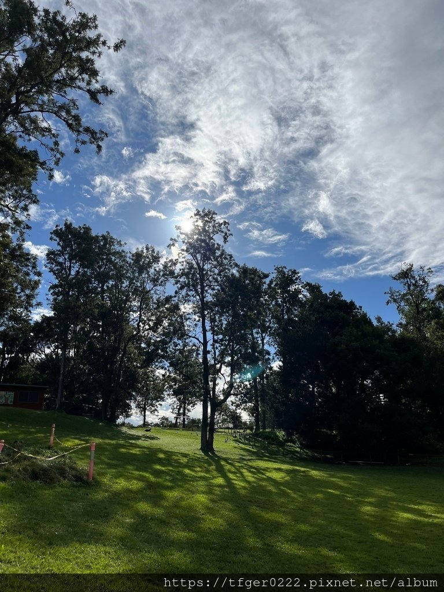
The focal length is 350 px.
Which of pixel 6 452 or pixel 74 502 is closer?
pixel 74 502

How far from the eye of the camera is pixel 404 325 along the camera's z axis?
52.9 m

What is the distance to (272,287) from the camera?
136 ft

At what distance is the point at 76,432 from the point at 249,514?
2320cm

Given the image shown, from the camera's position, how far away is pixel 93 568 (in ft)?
20.5

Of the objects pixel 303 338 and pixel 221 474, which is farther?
pixel 303 338

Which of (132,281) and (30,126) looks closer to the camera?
(30,126)

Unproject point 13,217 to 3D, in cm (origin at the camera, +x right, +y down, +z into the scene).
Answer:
(-1301, -488, 2197)

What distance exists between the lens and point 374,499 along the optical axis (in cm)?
1656

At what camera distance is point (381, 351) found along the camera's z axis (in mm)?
37812

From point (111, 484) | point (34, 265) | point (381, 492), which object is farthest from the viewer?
point (34, 265)

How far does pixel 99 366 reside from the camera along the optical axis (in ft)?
173

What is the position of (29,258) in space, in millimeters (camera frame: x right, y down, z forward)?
(-17834, -3459, 32750)

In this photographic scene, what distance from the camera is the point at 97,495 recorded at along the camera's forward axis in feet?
35.9

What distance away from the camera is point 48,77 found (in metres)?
17.3

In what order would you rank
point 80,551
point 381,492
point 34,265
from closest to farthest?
1. point 80,551
2. point 381,492
3. point 34,265

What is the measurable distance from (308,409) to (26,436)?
29.1 m

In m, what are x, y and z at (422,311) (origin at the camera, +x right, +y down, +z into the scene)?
(29.44, 2.34, 51.88)

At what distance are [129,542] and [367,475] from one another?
84.5ft

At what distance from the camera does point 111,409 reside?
51.2 metres

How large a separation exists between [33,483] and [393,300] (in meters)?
54.3

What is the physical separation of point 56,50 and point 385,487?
29.9 metres

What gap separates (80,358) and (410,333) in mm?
48775
